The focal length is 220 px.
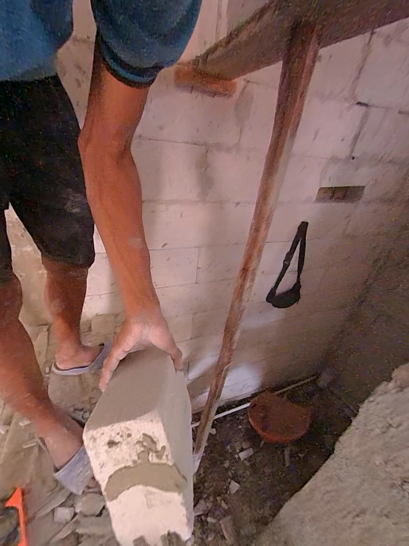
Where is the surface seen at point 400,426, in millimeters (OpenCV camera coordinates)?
(224, 176, 248)

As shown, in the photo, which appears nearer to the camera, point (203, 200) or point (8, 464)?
point (8, 464)

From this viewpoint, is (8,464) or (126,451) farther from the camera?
(8,464)

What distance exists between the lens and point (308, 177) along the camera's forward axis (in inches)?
42.49

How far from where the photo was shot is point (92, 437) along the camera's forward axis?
0.256 metres

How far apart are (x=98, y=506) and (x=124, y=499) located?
0.333 m

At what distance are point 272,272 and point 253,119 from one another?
2.637 feet

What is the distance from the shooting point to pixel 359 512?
1.015 ft

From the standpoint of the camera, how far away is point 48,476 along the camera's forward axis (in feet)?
1.662

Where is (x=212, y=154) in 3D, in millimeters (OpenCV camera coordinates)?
(33, -465, 849)

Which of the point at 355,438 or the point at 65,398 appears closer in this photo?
the point at 355,438

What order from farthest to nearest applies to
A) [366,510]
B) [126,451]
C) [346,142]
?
[346,142]
[366,510]
[126,451]

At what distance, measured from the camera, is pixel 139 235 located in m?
0.340

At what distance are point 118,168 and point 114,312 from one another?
2.936ft

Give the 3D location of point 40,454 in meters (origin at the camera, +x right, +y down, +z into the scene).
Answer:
(-0.408, 0.452, 0.540)

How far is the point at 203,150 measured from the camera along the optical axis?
32.73 inches

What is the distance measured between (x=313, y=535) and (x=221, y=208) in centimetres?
98.6

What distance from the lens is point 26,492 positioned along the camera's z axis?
477mm

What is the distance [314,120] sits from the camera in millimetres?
995

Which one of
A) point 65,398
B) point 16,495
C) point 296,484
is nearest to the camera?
point 16,495

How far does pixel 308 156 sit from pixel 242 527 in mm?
2129

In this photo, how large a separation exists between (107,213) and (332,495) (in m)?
0.566

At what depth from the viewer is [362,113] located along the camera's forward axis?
106.5 cm
